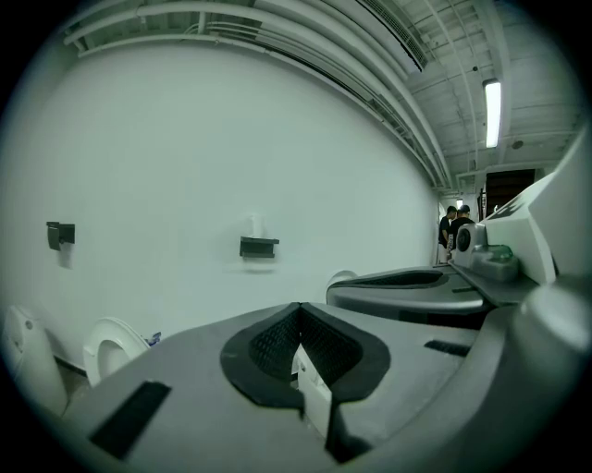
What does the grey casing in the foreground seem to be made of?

It seems to be made of smooth, hard plastic.

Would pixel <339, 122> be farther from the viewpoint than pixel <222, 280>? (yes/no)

yes

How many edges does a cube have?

A cube has twelve edges.

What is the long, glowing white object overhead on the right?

It is a ceiling light fixture.

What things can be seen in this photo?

There is a pale wall with two dark brackets, overhead pipes, a ceiling light, people in dark shirts, white rounded objects at the lower left, and grey equipment with dark openings.

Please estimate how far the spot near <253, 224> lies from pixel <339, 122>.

1.159 m

